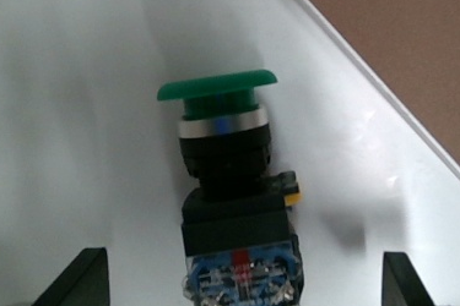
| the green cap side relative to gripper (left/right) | left |
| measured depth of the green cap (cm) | 15 |
